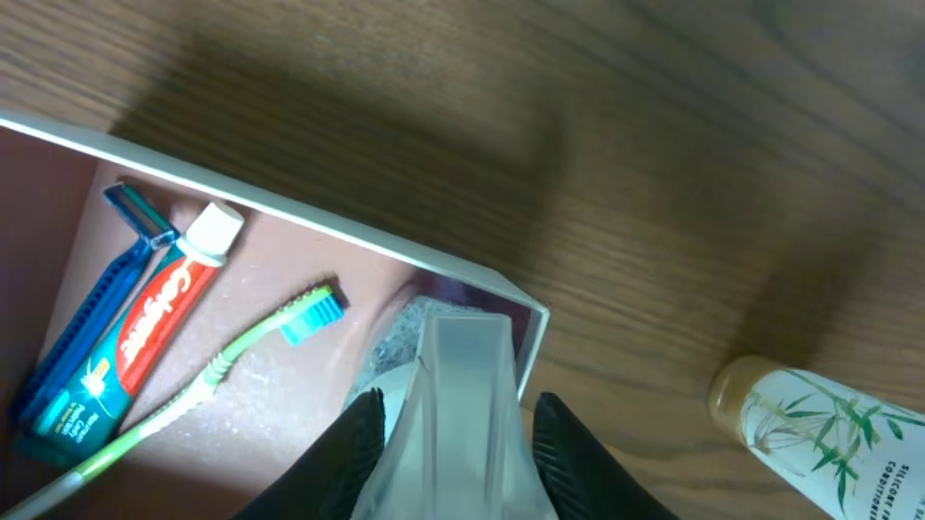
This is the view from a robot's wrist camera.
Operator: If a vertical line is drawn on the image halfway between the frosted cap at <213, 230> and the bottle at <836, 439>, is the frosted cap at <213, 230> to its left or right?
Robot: left
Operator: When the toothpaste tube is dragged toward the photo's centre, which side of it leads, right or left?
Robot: right
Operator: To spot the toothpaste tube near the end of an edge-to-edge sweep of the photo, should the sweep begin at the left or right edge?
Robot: right
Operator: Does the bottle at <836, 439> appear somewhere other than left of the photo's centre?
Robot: yes
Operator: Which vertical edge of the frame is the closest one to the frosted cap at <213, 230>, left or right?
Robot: left
